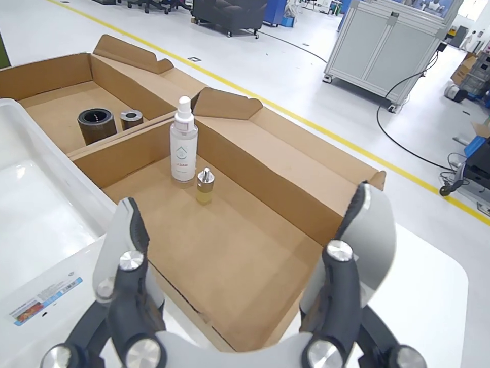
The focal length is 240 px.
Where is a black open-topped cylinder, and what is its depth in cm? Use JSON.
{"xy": [95, 125], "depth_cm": 36.3}
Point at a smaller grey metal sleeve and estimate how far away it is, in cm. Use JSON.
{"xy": [131, 121], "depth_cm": 41.8}
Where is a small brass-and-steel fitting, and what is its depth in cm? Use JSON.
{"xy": [205, 186], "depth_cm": 36.1}
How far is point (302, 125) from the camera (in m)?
1.939
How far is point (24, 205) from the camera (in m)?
0.330
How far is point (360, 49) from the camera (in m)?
2.518
